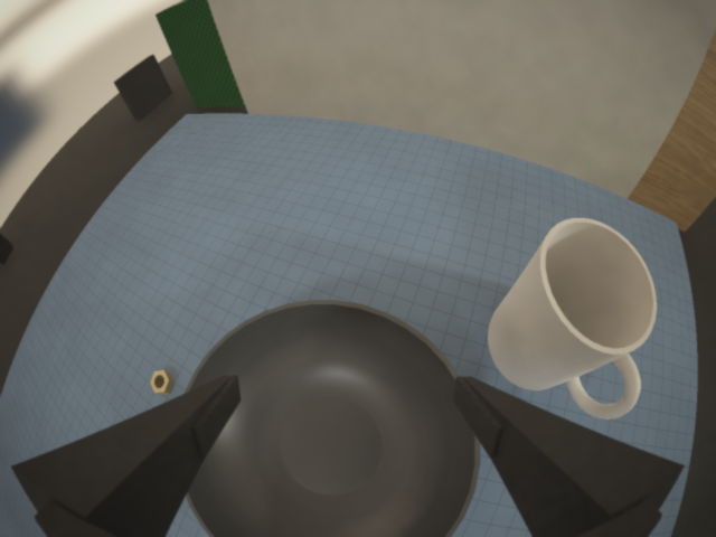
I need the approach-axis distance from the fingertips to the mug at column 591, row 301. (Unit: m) 0.079
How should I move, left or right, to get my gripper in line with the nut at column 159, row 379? left
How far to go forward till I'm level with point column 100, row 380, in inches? 5.0
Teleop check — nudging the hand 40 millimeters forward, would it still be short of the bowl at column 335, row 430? Yes
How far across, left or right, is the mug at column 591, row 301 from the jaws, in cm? 18.0 right
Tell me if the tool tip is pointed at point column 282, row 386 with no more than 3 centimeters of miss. No
